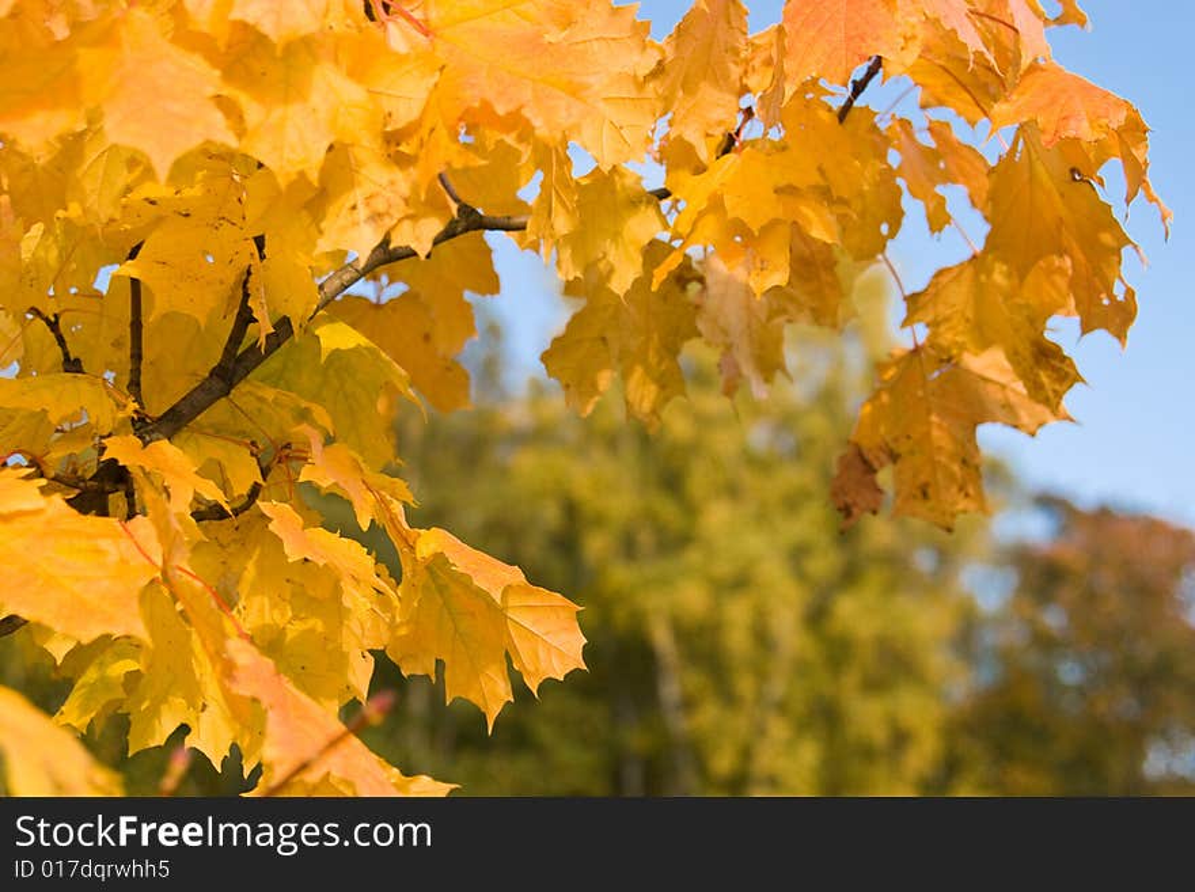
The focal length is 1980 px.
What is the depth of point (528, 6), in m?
1.032
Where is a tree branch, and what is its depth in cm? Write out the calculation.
Location: (287, 327)
Edges: (140, 433), (523, 216)
Apparent size = √((523 - 140)² + (433 - 216)²) = 440 px
Actual size ≈ 25.5 cm
Depth = focal length · actual size / apparent size = 1980 · 25.5 / 440 = 114.8 cm
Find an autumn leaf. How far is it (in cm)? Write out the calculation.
Location: (475, 621)
Edges: (383, 517), (560, 678)
Apparent size = √((560 - 383)² + (678 - 517)²) = 239 px
Actual size ≈ 13.3 cm
Depth = focal length · actual size / apparent size = 1980 · 13.3 / 239 = 110.2 cm
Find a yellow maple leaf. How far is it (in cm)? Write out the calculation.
Location: (287, 718)
Edges: (170, 585), (442, 794)
Apparent size = √((442 - 170)² + (794 - 585)²) = 343 px
Actual size ≈ 15.8 cm
Depth = focal length · actual size / apparent size = 1980 · 15.8 / 343 = 91.2 cm
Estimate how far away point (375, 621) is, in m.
1.121
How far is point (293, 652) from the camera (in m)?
1.102
